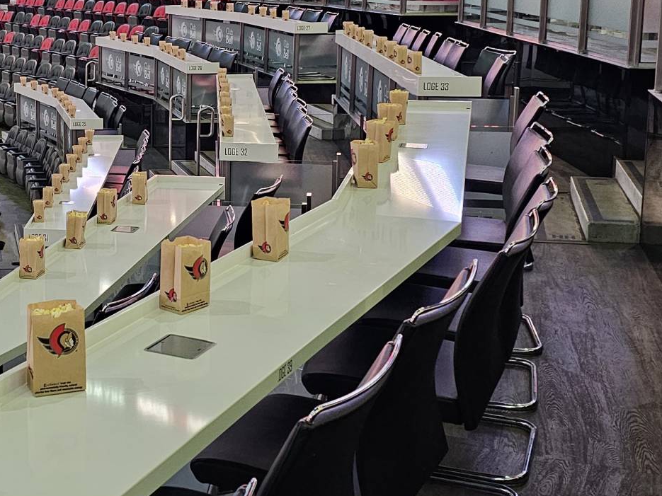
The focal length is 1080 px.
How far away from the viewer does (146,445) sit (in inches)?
88.3

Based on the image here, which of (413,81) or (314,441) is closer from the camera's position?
(314,441)

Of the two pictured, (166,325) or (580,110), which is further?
(580,110)

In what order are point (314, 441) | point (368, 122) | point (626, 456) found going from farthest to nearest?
point (368, 122), point (626, 456), point (314, 441)

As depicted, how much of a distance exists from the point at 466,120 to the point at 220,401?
4133 mm

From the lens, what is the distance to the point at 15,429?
233 centimetres

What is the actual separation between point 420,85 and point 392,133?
1617 millimetres

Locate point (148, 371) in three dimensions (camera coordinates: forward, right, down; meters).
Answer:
(2.66, -0.45, 0.31)

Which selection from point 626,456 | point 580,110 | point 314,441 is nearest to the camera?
point 314,441

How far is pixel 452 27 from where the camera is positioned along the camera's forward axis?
13.7m

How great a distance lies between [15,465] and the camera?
2.16m

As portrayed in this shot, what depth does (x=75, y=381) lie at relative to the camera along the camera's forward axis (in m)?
2.52

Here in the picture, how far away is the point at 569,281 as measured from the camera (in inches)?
228

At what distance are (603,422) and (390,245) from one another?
1.04 meters

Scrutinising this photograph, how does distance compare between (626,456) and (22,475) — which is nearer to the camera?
(22,475)

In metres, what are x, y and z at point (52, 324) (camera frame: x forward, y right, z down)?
(2.43, -0.64, 0.18)

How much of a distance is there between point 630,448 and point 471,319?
3.63 ft

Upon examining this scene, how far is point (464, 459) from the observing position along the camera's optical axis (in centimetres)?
389

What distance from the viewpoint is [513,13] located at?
1025 centimetres

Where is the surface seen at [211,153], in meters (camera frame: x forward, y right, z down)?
(10.03, -1.12, -0.89)

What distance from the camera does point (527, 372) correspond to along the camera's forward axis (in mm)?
4641

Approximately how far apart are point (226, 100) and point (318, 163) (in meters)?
1.10

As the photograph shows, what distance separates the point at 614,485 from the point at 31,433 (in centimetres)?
210
